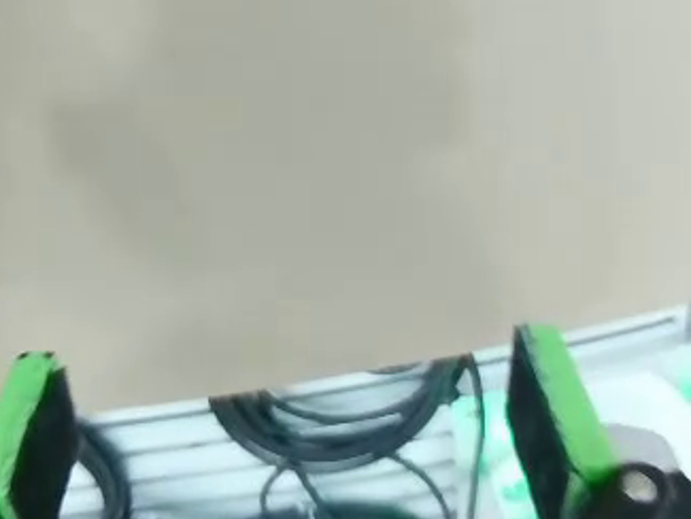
The spot at pixel column 413, row 469 and the spot at pixel column 220, row 105: which one is nearer to the camera? The spot at pixel column 220, row 105.
If I'm looking through this camera, how far away is the spot at pixel column 462, row 232? Measure in cm. Round it. Spell it out. Thirty-two centimetres.
Say the depth of the spot at pixel column 392, row 49. Measure in cm. Round it. Spell it out. Twenty-eight centimetres.
Guess how far the spot at pixel column 90, row 515 is from the lens. Measure in cm. Round it. Spell it out. Fifty-seven centimetres.
Compute the norm of the vector from the spot at pixel column 413, row 469 to the spot at pixel column 220, row 105. Measure in cm. Round it. Spell it out. Thirty-eight centimetres.
From the spot at pixel column 90, row 515, how far is the spot at pixel column 572, row 326? Measure in cm. Round it. Spell it out. Forty-one centimetres.
Camera distance of the spot at pixel column 572, row 326? Measure in cm. Round it. Spell it out. Thirty-six centimetres.
Measure how far the spot at pixel column 647, row 322 and the spot at pixel column 392, row 49 are from each other. Measure in cm. Round it. Spell it out. Thirty-five centimetres.
